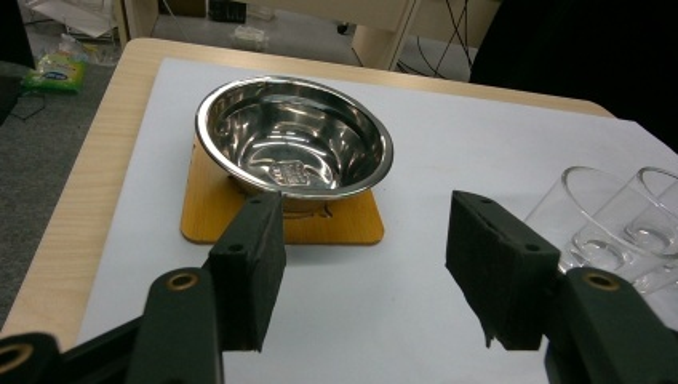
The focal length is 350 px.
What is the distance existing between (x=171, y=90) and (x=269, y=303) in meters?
0.302

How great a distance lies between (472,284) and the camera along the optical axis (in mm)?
88

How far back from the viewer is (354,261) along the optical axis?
23.7 centimetres

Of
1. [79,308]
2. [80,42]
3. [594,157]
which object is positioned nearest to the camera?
[79,308]

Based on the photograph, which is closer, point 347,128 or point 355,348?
point 355,348

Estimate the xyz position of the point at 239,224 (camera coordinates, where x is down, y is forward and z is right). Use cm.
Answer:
(0.8, 8.2, -2.3)

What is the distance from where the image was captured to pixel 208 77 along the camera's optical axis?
35.2cm

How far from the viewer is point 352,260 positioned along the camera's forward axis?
23.7cm

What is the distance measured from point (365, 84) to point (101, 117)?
28.1 cm

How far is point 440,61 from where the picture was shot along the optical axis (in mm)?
2353

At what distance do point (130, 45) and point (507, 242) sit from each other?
0.466 metres

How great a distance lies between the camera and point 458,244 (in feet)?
0.312

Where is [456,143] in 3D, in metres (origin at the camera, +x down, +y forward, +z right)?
(-0.054, 0.381, 0.130)

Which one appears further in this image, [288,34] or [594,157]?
[288,34]

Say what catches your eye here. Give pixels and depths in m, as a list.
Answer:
- wooden coaster (207, 218): 0.228 m
- steel bowl (295, 135): 0.294 m

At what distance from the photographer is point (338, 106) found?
0.288 metres

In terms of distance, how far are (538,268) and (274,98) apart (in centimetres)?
25.1

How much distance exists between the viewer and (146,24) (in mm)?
1600
